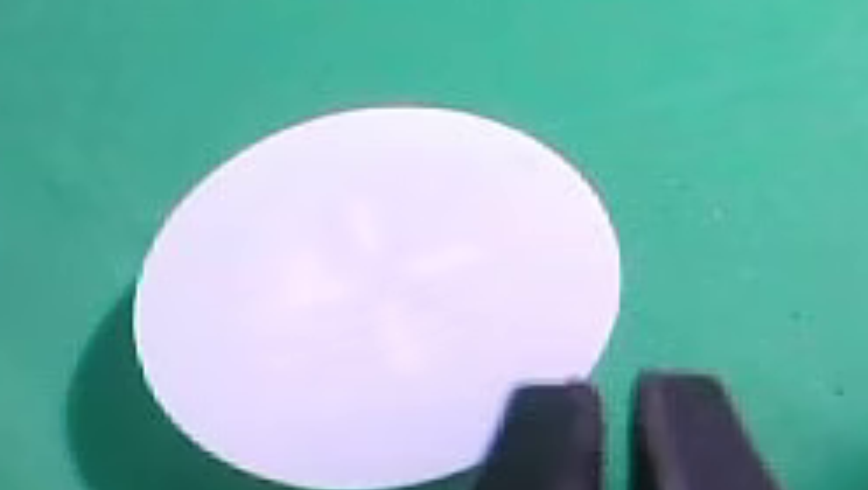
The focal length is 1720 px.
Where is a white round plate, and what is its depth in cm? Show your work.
Position in the image: (348, 306)
Edges: (134, 299), (617, 299)
Size in pixels = 617 - 134 = 483 px
Actual size ≈ 12.0 cm
Depth = focal length × actual size / size in pixels = 1720 × 12.0 / 483 = 42.7 cm
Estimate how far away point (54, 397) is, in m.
0.429
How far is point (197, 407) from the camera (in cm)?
40.2
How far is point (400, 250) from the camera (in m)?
0.435
